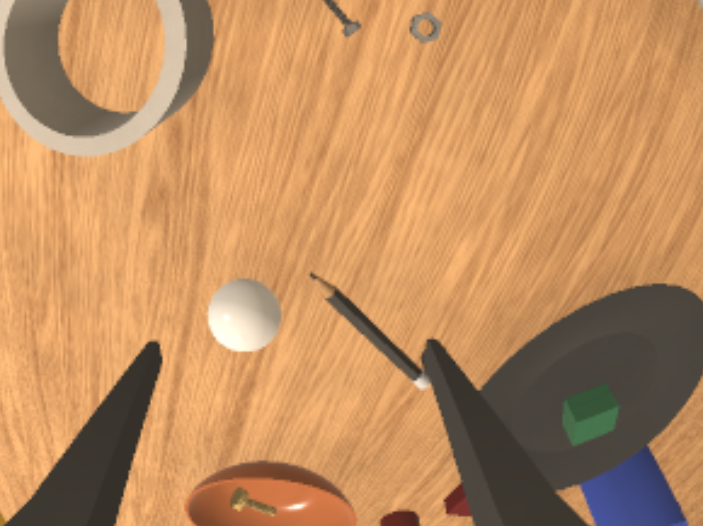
Q: Which is closest to the camera between the ball seen at x=243, y=316 and the nut seen at x=435, y=27?
A: the ball
B: the nut
A: B
Q: Which is closest to the camera between the pencil seen at x=372, y=333 and the point at x=381, y=420?
A: the point at x=381, y=420
B: the pencil seen at x=372, y=333
A: B
Q: Which is closest to the camera between the bowl seen at x=294, y=510 and the point at x=648, y=32?
A: the bowl seen at x=294, y=510
B: the point at x=648, y=32
A: B
Q: Which is closest to the camera between the bolt seen at x=330, y=3 and the point at x=153, y=515?
A: the point at x=153, y=515
B: the bolt seen at x=330, y=3
A: B
